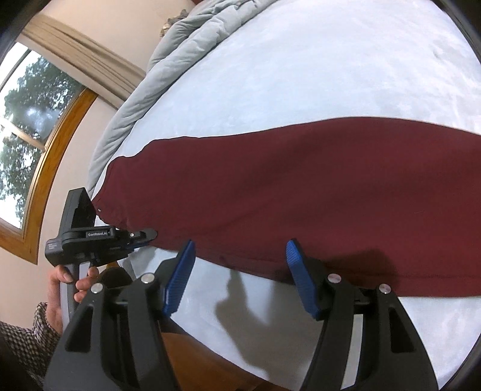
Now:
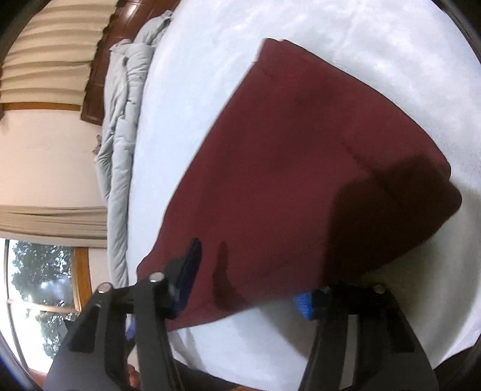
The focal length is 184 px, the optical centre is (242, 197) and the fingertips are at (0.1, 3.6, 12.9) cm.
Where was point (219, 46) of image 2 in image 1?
[444, 66]
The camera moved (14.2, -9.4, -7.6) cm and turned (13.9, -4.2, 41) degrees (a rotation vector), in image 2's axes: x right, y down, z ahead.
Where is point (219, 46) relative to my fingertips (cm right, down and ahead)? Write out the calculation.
Same point in image 1: (444, 66)
Lens distortion: too large to triangulate
Estimated depth ≈ 19.0 cm
Right of the camera ≈ -3.2 cm
Down from the camera ≈ -21.0 cm
Offset = (right, down, depth) - fingertips = (-3.2, -21.0, 19.0) - (0.1, 3.6, 12.9) = (-3.3, -24.6, 6.1) cm
Is that point where the fingertips would close? no
